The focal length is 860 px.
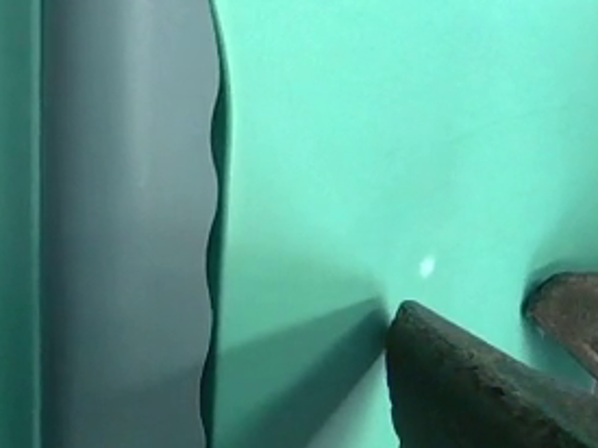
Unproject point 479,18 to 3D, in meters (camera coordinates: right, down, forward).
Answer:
(0.030, -0.035, 0.152)

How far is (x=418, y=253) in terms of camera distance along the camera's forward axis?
0.504 feet

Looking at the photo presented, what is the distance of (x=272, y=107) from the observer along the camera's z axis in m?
0.121

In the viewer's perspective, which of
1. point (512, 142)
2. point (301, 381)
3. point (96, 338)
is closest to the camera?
point (96, 338)

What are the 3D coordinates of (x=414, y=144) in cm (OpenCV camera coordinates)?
(1.9, -1.3, 14.6)

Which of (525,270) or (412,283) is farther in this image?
(525,270)

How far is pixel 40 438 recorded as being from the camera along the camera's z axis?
11.2cm

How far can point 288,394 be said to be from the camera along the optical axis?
13.6cm

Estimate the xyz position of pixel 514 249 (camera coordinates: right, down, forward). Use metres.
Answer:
(0.042, 0.005, 0.176)

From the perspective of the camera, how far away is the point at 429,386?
0.424 feet

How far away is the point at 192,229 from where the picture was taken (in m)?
0.115

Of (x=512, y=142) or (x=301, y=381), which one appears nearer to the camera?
(x=301, y=381)

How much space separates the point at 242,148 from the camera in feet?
0.389

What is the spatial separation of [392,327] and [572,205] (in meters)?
0.063

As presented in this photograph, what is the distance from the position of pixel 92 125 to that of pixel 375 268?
60mm

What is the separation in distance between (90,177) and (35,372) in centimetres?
2.8

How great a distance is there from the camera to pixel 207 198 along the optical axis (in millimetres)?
116

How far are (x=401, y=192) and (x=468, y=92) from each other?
2.3 cm

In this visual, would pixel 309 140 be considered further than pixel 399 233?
No

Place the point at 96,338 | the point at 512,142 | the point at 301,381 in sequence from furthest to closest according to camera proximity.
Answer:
1. the point at 512,142
2. the point at 301,381
3. the point at 96,338

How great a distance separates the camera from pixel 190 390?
0.395 ft

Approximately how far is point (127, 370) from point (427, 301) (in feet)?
0.214
